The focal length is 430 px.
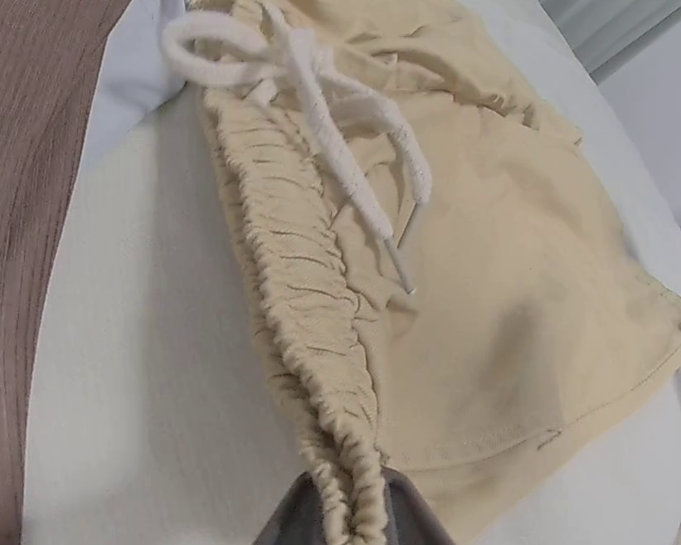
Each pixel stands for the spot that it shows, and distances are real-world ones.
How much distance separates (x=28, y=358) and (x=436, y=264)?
158mm

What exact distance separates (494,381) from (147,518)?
0.143 m

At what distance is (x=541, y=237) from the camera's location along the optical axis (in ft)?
0.890

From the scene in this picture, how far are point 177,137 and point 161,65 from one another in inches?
1.19

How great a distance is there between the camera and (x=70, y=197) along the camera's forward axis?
0.384 ft

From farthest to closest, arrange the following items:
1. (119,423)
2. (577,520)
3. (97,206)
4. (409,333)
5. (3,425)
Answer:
(577,520) > (409,333) > (97,206) > (119,423) > (3,425)

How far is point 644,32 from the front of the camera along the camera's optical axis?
1.597m

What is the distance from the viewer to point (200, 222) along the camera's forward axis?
0.489ft

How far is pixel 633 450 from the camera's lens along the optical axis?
27.1 centimetres

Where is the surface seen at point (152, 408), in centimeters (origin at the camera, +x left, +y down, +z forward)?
(5.3, 3.9, 11.3)

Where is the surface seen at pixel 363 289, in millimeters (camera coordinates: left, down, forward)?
(-7, 5, 121)

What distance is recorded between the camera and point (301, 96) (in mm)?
126

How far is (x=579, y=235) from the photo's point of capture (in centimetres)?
32.9

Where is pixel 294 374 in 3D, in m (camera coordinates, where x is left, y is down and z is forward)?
(0.011, 0.024, 0.099)

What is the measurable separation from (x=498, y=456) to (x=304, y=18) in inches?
8.41

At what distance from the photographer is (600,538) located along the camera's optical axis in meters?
0.204

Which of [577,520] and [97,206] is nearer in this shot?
[97,206]

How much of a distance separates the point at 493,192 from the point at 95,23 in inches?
8.94

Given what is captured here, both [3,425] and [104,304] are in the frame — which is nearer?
[3,425]

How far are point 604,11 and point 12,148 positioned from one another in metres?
2.138

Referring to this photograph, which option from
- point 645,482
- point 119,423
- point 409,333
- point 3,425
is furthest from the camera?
point 645,482

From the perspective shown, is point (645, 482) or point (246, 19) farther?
point (645, 482)

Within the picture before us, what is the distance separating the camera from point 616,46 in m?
1.657
